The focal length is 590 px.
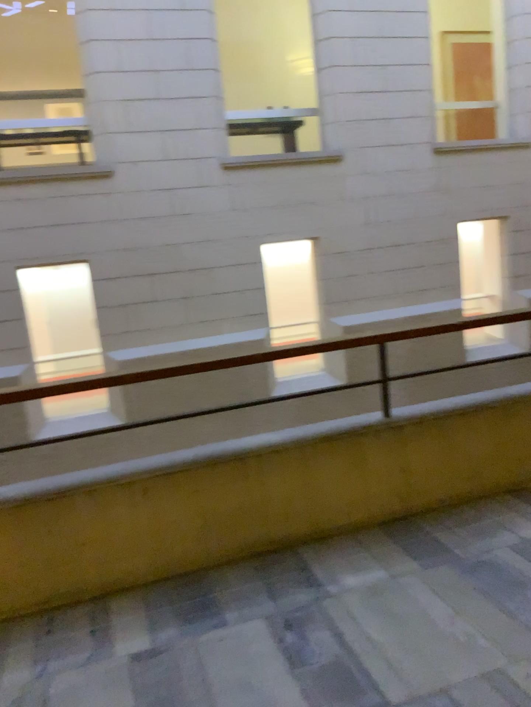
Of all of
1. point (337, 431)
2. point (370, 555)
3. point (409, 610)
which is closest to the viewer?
point (409, 610)

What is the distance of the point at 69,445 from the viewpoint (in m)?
2.66

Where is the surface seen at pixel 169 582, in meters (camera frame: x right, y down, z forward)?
(-0.41, 1.03, 2.56)

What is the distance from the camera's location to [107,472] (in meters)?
2.56

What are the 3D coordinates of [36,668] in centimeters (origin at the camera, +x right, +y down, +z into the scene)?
(-81, 114, 209)

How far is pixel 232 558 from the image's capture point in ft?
8.82

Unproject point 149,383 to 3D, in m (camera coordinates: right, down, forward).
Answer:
(-0.51, 0.17, 2.64)

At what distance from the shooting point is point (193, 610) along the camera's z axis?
2.33 meters

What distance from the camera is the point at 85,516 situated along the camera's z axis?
99.0 inches

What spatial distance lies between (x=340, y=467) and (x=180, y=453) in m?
0.78

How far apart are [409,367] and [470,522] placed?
80 cm

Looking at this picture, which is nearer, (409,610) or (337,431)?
(409,610)

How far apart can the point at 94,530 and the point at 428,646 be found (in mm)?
1411

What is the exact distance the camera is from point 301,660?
198 centimetres

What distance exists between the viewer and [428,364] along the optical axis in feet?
10.2

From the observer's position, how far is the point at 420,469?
9.83 feet

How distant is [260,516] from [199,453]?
1.44 ft

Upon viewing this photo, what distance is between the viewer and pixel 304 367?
2.87 m

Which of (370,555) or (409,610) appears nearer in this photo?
(409,610)

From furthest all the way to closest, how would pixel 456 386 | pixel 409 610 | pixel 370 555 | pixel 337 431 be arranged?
1. pixel 456 386
2. pixel 337 431
3. pixel 370 555
4. pixel 409 610

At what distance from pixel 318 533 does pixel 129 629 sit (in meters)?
0.98

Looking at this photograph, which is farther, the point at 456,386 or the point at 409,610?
the point at 456,386

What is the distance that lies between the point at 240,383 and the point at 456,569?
3.97 feet
